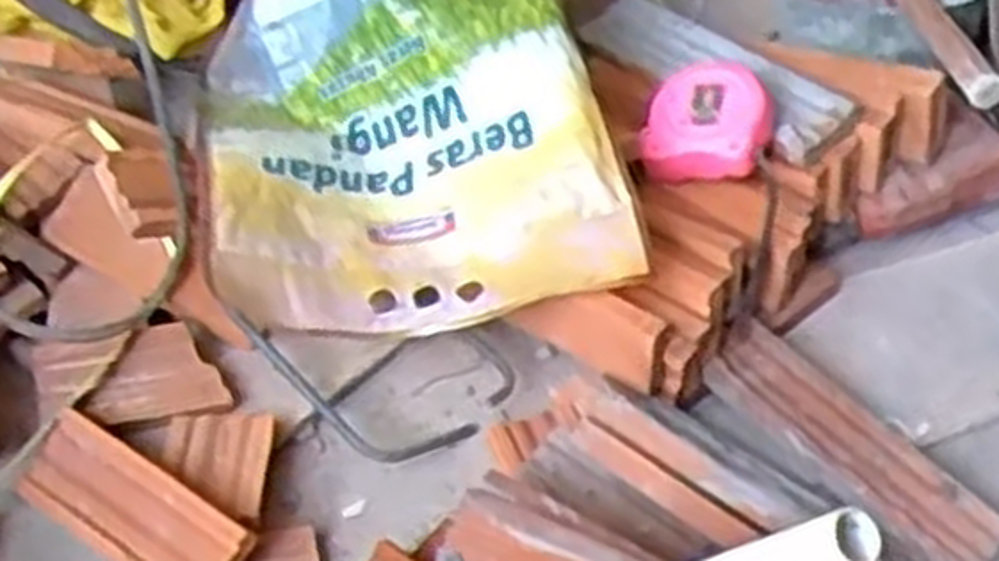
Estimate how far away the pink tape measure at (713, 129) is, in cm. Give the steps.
Endpoints: (640, 131), (773, 131)
Real span ≈ 9.5 cm
Apparent span = 773 - 640 = 133 px
Focal length ≈ 1390 px
Depth = focal length × real span / apparent span = 1390 × 9.5 / 133 = 99.3 cm
